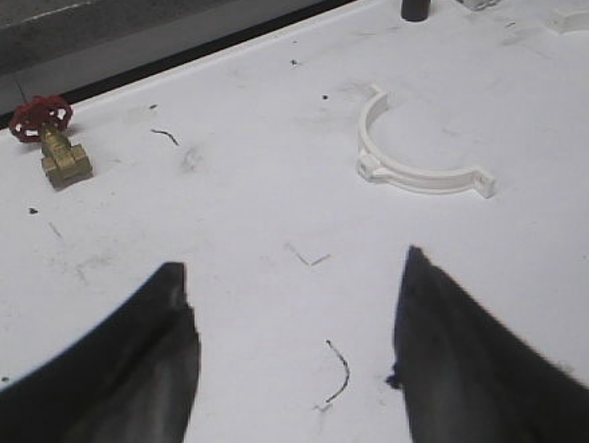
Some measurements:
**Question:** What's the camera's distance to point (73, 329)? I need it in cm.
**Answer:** approximately 44.8 cm

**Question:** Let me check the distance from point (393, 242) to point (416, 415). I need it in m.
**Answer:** approximately 0.385 m

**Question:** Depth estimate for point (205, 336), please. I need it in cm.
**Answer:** approximately 44.1 cm

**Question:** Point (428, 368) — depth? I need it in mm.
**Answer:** approximately 105 mm

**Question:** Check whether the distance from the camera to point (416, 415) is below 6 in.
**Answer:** yes

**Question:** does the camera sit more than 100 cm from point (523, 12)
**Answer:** no

